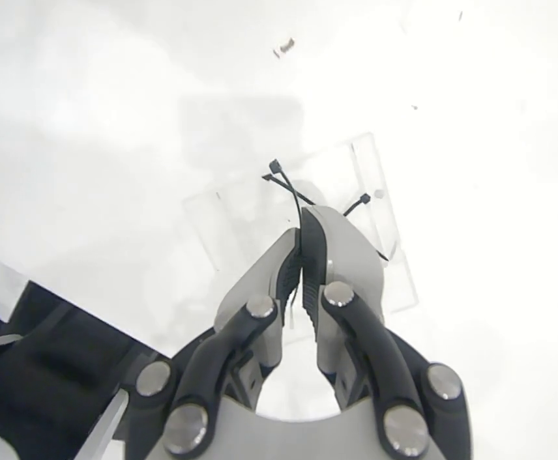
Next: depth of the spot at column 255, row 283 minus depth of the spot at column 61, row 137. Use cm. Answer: Approximately -7.4 cm
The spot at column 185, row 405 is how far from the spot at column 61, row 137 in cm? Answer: Approximately 17.1 cm
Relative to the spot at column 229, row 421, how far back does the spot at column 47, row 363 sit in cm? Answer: Approximately 41.2 cm
